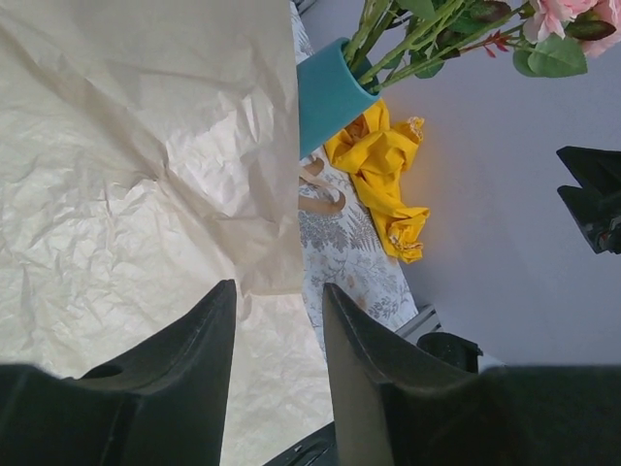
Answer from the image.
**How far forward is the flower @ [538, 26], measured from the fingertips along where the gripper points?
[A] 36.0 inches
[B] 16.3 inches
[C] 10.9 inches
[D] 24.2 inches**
[C]

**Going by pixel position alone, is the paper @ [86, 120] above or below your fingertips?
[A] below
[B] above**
[B]

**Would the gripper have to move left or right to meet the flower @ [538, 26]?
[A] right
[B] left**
[A]

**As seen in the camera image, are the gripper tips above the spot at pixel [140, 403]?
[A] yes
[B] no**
[A]

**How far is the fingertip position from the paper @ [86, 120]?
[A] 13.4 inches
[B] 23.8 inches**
[A]

